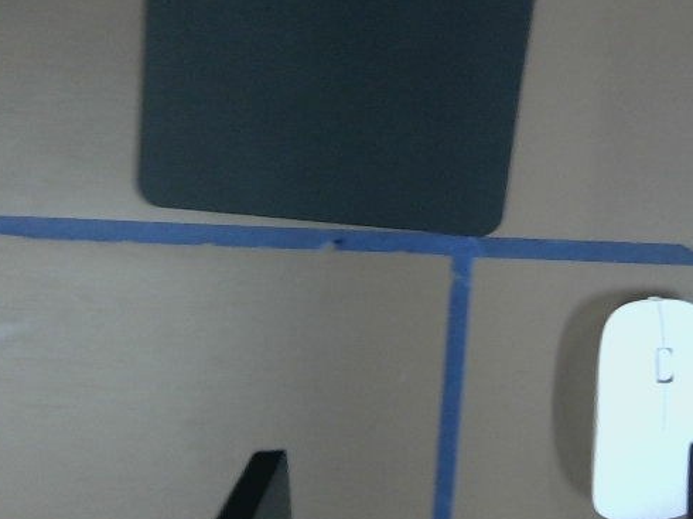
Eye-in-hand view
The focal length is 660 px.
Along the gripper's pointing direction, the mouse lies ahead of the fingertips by one hundred thirty-four millimetres.
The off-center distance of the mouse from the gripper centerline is eighty-nine millimetres right.
